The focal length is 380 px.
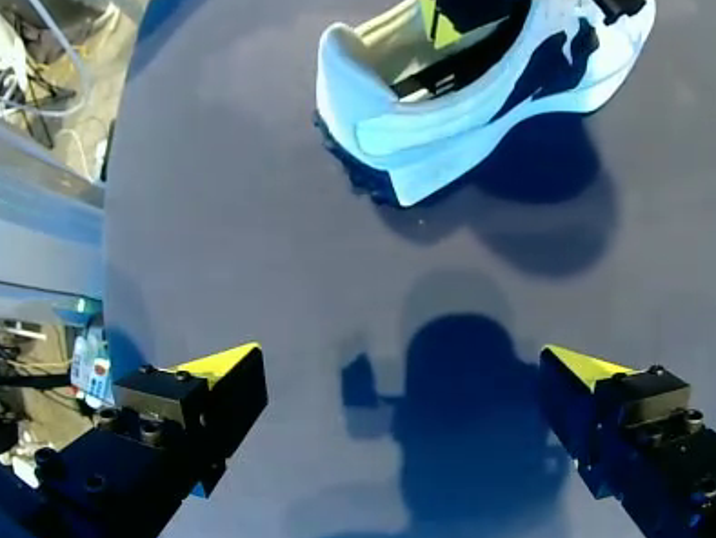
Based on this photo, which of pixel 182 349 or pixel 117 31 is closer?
pixel 182 349

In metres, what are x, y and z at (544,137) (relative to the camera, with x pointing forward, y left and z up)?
(0.232, -0.130, 0.090)

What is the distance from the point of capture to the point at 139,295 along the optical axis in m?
0.305

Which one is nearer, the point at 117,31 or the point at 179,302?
the point at 179,302

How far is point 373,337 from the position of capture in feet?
0.819

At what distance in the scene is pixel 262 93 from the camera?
0.965 feet

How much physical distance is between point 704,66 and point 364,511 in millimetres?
462

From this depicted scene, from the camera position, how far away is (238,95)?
0.986 ft

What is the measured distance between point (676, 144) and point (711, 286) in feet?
0.369

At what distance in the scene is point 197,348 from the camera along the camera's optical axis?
0.284 m

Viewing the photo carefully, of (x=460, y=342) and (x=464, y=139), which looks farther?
(x=460, y=342)

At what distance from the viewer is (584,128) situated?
22.5 centimetres

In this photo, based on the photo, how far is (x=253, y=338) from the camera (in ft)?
0.890

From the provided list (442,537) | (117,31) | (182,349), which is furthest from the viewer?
(117,31)

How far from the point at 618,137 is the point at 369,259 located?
0.664 ft

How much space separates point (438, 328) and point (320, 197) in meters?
0.122

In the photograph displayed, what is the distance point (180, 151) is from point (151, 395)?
0.972 feet

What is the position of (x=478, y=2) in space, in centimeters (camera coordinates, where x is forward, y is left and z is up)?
(12.1, -4.7, 10.7)

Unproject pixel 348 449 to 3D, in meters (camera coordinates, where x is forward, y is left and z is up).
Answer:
(0.246, 0.010, -0.127)

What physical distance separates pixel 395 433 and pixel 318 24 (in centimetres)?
33.6

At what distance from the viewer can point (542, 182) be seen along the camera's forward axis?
23.0 centimetres

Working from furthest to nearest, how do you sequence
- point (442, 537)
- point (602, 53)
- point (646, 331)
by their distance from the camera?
point (442, 537) → point (646, 331) → point (602, 53)

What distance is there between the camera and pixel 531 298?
226 millimetres
